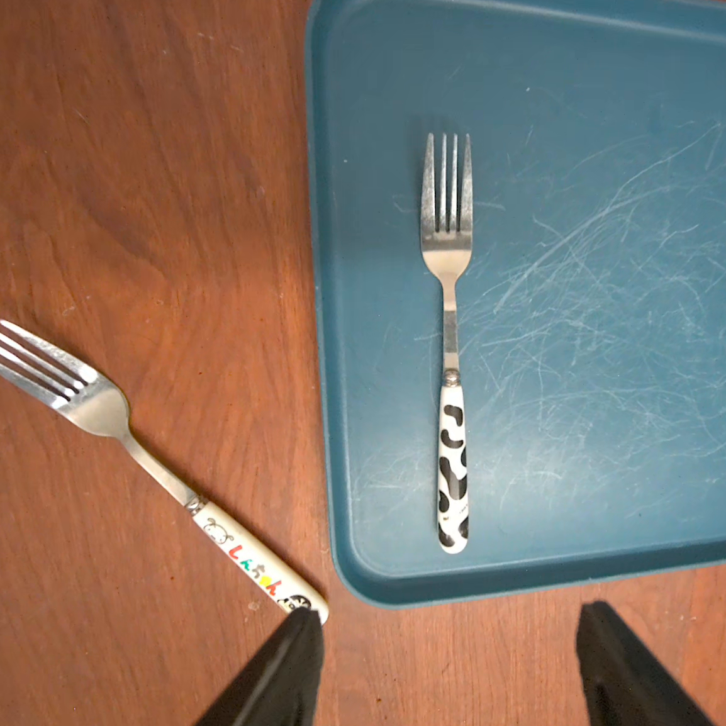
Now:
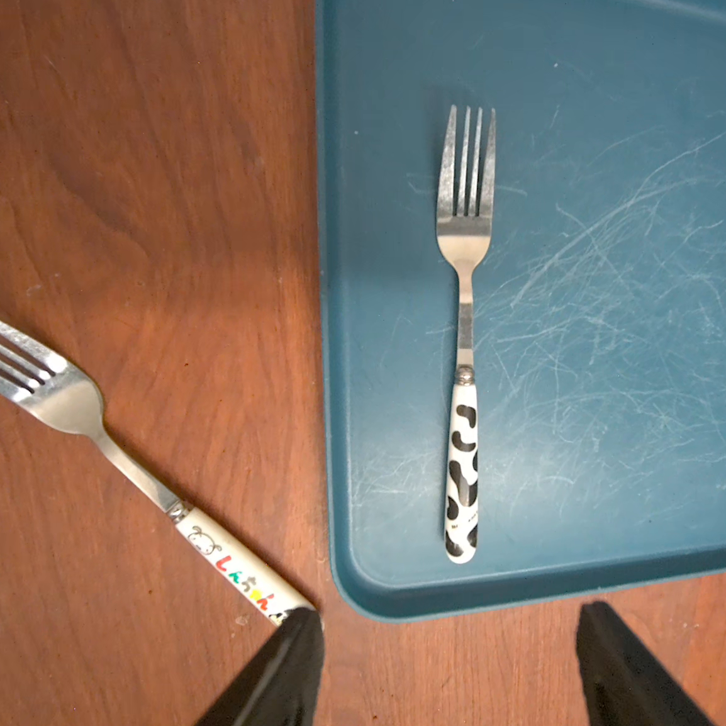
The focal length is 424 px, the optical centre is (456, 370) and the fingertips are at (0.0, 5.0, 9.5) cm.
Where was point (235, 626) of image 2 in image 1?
[248, 611]
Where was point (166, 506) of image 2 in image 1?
[184, 500]
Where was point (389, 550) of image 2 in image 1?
[387, 541]
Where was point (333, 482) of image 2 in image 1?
[333, 478]
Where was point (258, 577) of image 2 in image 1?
[266, 565]
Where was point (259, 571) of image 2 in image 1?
[268, 560]
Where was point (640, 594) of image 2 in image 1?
[633, 586]
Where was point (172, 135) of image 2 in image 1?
[184, 172]
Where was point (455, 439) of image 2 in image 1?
[443, 437]
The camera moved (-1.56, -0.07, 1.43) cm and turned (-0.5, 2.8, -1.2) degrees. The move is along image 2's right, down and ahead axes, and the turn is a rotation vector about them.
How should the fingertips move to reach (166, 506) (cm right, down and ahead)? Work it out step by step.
Same point in image 1: (184, 500)
Lens distortion: small
Without the rotation = (184, 500) rotated by (0.5, -2.8, 1.2) degrees = (152, 494)
Disparity in x = 152 - 166 = -14 px
Pixels from centre = 152 - 456 = -304 px
Depth = (focal length × move right - pixels from centre × move ahead) / disparity = (424 × (-1.56) - (-304) × 1.43) / (-14) = (-661.44 - (-434.72)) / (-14) = -226.72 / (-14) = 16.2 cm
Right of the camera ≈ -11.2 cm
Down from the camera ≈ 4.8 cm
From the fingertips = (right, down, depth) - fingertips = (-11.2, 4.8, 16.2) - (0.0, 5.0, 9.5) = (-11.2, -0.2, 6.7) cm
Between the fingers? no
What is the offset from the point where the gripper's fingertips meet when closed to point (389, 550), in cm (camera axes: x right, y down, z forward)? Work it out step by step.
Same point in image 1: (387, 541)
Lens distortion: small
Without the rotation = (387, 541) rotated by (0.5, -2.8, 1.2) degrees = (362, 537)
Disparity in x = 362 - 389 = -27 px
Pixels from centre = 362 - 456 = -94 px
Depth = (focal length × move right - pixels from centre × move ahead) / disparity = (424 × (-1.56) - (-94) × 1.43) / (-27) = (-661.44 - (-134.42)) / (-27) = -527.02 / (-27) = 19.5 cm
Right of the camera ≈ -3.1 cm
Down from the camera ≈ 7.8 cm
From the fingertips = (right, down, depth) - fingertips = (-3.1, 7.8, 19.5) - (0.0, 5.0, 9.5) = (-3.1, 2.8, 10.0) cm
Between the fingers? no
